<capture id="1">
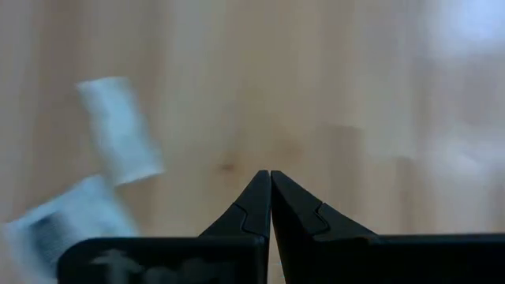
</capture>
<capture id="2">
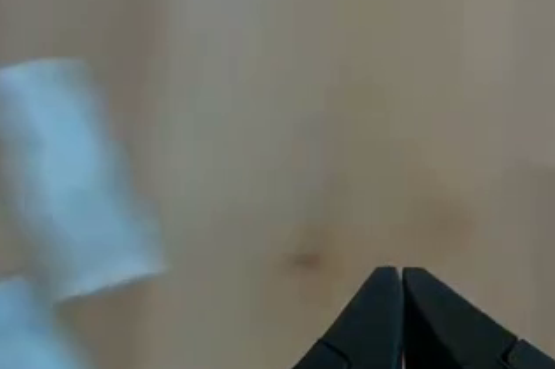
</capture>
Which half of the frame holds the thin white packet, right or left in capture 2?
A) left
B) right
A
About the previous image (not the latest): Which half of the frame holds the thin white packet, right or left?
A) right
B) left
B
